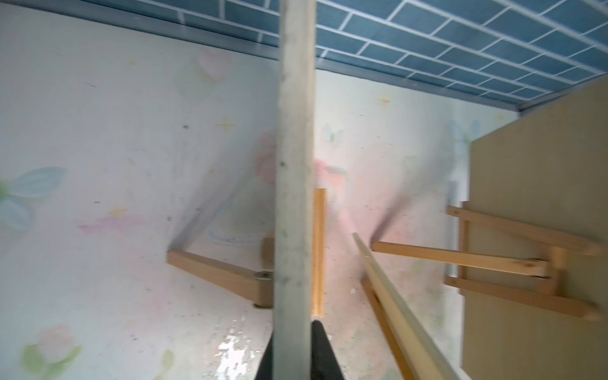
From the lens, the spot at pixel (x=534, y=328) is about 292 mm away.
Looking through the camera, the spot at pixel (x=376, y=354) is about 443 mm away.
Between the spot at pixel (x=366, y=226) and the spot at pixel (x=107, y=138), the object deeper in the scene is the spot at pixel (x=366, y=226).
